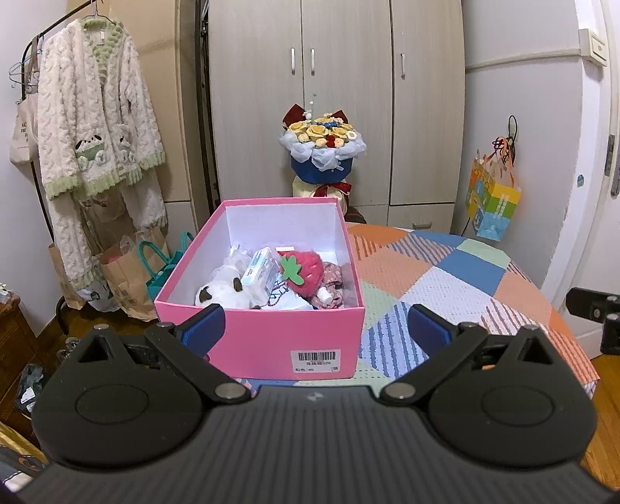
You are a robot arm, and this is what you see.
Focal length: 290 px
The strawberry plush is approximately 5.5 cm in width.
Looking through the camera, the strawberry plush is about 37.9 cm away.
